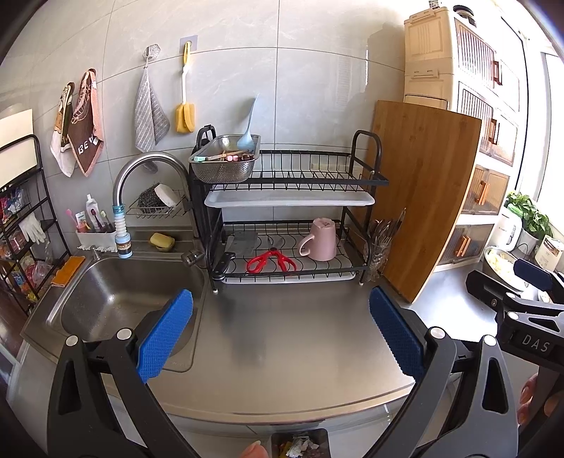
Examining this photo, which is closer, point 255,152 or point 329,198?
point 255,152

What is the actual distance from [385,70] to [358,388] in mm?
817

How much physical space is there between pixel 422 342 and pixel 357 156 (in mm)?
656

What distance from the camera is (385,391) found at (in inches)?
11.75

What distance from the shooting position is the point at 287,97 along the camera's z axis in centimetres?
52.7

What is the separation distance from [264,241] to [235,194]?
0.857 feet

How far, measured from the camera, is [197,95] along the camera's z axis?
1.621ft

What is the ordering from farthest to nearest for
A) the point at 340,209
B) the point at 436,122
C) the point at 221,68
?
the point at 340,209
the point at 221,68
the point at 436,122

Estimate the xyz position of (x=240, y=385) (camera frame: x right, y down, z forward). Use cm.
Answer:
(-7.9, 29.8, 32.2)

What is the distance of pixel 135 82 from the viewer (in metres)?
0.436

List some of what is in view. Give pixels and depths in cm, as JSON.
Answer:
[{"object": "worktop", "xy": [282, 338], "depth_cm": 42.8}]

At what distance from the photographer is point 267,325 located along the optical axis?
45.5 cm

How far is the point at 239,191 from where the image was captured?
17.67 inches

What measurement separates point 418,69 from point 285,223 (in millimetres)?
647

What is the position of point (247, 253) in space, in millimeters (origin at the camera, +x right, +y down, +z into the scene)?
(-100, 75, 618)

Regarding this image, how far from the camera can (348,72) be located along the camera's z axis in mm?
487

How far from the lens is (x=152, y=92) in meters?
0.460

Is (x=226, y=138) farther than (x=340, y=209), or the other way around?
(x=340, y=209)
